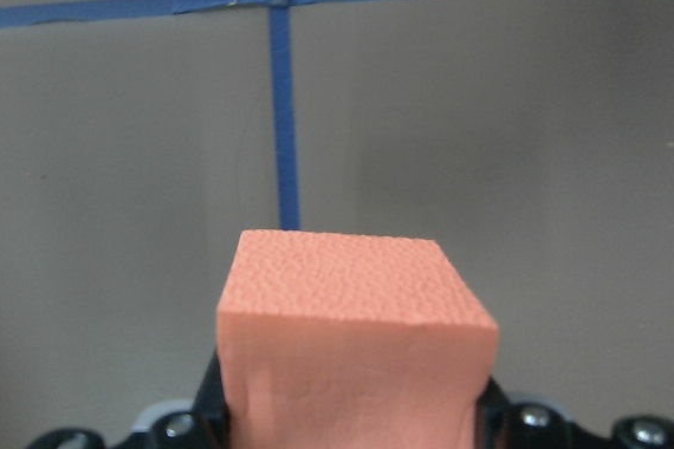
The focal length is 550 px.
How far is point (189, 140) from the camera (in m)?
0.264
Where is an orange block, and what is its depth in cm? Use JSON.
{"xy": [357, 343], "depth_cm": 11.7}
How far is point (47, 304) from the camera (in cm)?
27.7
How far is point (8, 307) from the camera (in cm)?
27.9
